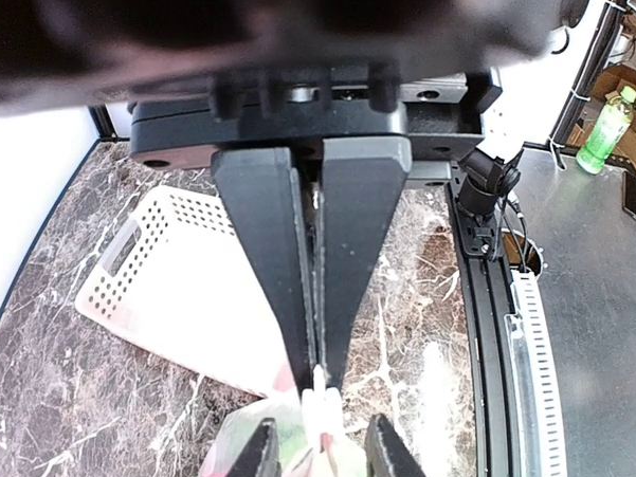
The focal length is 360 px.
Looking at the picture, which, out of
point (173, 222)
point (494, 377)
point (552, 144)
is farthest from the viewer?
point (552, 144)

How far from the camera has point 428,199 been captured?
0.576 metres

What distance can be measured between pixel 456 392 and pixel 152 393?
0.364m

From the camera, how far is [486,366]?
1.325 ft

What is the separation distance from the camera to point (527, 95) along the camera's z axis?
0.615 meters

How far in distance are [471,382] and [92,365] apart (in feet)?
1.586

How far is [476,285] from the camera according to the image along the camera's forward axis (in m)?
0.477

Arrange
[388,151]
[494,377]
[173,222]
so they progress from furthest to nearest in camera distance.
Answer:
[173,222] > [494,377] > [388,151]

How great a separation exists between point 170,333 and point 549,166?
29.65 inches

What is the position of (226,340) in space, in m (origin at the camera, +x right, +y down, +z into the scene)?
(-0.111, 0.124, 0.424)

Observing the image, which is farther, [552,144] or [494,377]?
[552,144]

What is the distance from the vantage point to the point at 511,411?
1.198 ft

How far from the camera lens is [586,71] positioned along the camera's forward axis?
51.7cm

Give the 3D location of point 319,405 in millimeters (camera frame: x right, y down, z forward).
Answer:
(0, 45, 91)

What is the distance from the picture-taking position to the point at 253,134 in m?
0.079

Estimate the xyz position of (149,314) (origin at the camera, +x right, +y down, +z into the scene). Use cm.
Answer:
(-22.2, 10.1, 43.9)

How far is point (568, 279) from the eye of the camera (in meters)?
0.478

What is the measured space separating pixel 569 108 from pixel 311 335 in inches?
30.39

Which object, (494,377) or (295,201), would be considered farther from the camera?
(494,377)

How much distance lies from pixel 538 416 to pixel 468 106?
0.438 meters

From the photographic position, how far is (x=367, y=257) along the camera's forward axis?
85 millimetres

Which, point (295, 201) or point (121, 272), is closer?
point (295, 201)

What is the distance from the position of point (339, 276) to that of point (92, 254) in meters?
0.550
